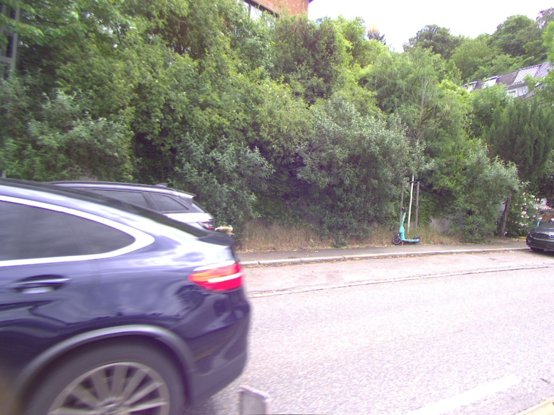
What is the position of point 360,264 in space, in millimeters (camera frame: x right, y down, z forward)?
(1910, 1246, 7647)

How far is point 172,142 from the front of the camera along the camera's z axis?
8282mm

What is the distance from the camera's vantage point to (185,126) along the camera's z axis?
26.9ft

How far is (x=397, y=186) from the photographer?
12.6 m

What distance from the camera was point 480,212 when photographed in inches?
495

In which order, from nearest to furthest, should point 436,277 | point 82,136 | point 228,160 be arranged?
point 82,136
point 436,277
point 228,160

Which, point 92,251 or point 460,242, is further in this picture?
point 460,242

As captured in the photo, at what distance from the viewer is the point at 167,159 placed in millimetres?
8523

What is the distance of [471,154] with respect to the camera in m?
12.1

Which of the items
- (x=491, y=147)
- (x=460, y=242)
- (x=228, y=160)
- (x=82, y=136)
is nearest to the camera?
(x=82, y=136)

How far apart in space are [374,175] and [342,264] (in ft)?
12.0

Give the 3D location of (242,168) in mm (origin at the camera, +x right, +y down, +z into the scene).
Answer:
(-874, -958, 8711)

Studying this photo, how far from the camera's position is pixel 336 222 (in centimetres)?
1037

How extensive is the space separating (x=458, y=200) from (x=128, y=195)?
12593 mm

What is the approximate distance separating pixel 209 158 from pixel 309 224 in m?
3.64

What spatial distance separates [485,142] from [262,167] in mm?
10046

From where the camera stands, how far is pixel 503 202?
45.4 feet

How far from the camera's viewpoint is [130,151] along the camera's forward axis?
8.72 m

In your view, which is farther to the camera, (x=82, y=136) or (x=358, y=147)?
(x=358, y=147)

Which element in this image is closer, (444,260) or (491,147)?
(444,260)

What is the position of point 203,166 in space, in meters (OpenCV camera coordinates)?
(-1.76, -0.93, 8.23)

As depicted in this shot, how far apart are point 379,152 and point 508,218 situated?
330 inches

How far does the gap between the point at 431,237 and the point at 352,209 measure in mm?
3733
